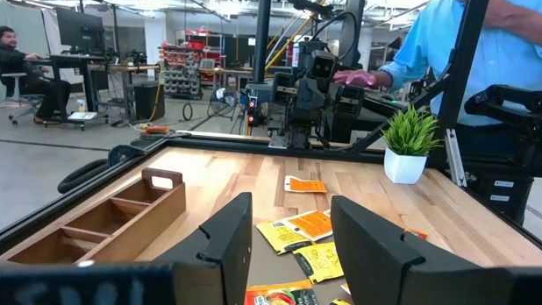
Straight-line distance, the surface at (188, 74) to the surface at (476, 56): 13.4 ft.
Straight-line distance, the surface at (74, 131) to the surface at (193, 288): 11.8 ft.
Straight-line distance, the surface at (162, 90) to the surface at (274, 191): 11.5 ft.
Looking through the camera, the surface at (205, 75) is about 14.6 ft away.
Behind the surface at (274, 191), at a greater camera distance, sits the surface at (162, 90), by 10.2 ft.
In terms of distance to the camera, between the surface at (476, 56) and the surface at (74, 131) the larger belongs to the surface at (74, 131).
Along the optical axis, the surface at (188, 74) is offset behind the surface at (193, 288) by 13.9 ft.
